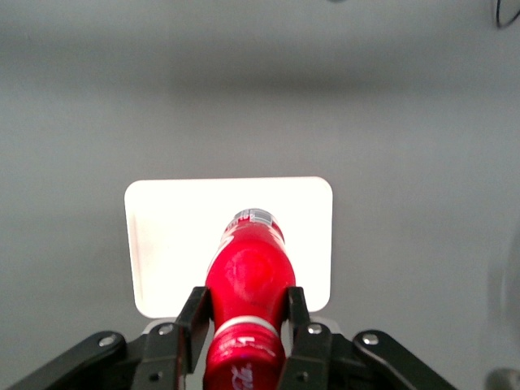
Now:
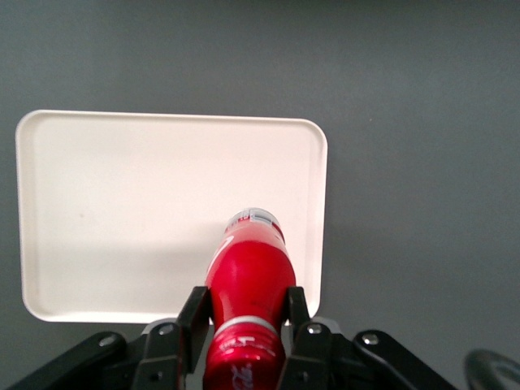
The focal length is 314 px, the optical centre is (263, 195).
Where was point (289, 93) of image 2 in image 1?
[305, 161]
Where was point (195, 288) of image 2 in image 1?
on the gripper
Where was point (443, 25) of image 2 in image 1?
[409, 108]
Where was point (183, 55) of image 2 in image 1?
[231, 140]
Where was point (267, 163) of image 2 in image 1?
[291, 209]
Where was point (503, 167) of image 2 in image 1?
[451, 202]
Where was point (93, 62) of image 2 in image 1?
[171, 148]
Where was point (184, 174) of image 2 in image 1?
hidden
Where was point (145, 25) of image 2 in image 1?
[204, 121]
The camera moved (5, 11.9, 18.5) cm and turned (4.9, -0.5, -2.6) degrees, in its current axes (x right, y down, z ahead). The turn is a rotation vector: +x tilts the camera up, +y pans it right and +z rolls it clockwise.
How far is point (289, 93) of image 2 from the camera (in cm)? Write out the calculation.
Same point in image 1: (305, 161)
Lens distortion: small
Corrected for the turn = (305, 161) rotated by (-4.9, 0.5, 2.6) degrees = (308, 190)
Shift in y = 190 − 93 = 97 px
Pixels from centre = 190 − 195 = -5 px
Depth = (focal length × move down − pixels from centre × move ahead) ÷ shift = (314 × 11.9 − (-5) × 18.5) ÷ 97 = (3736.6 − (-92.5)) ÷ 97 = 3829.1 ÷ 97 = 39.5 cm
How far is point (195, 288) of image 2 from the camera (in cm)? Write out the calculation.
Same point in image 1: it moves with the camera, so can't triangulate
Estimated depth ≈ 15.1 cm
